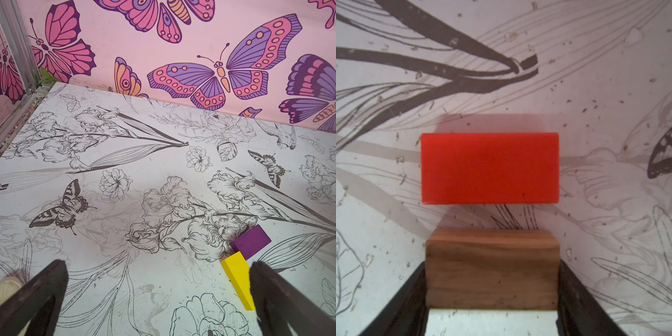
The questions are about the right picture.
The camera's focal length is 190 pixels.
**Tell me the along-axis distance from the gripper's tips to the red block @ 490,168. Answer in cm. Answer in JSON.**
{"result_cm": 1.1}

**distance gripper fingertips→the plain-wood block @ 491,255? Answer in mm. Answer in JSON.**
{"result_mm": 19}

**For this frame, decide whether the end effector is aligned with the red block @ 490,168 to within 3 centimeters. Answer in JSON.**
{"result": false}

